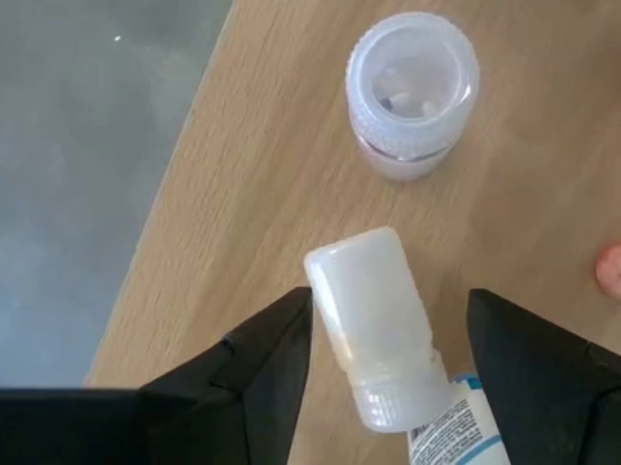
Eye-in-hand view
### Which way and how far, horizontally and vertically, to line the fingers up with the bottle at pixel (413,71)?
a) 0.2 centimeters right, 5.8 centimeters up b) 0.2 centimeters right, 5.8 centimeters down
a

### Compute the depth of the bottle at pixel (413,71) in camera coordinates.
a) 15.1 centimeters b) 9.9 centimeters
b

